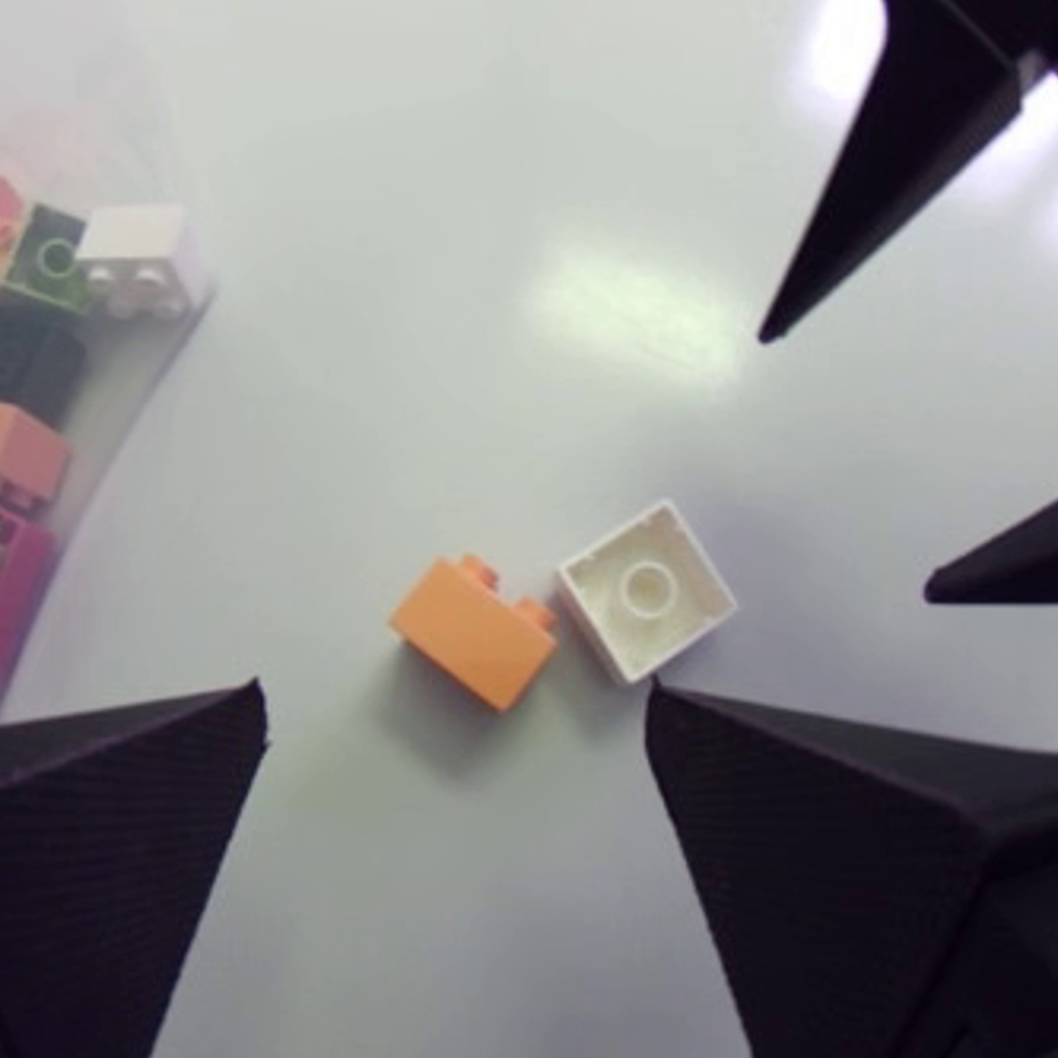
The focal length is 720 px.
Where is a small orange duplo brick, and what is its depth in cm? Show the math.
Location: (487, 637)
Endpoints: (420, 583), (534, 668)
Apparent size = sqrt((534 - 420)^2 + (668 - 583)^2) = 142 px
True size ≈ 3.0 cm
Depth = focal length * true size / apparent size = 720 * 3.0 / 142 = 15.2 cm
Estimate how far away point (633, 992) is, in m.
0.154
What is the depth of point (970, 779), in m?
0.046
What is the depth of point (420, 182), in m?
0.219
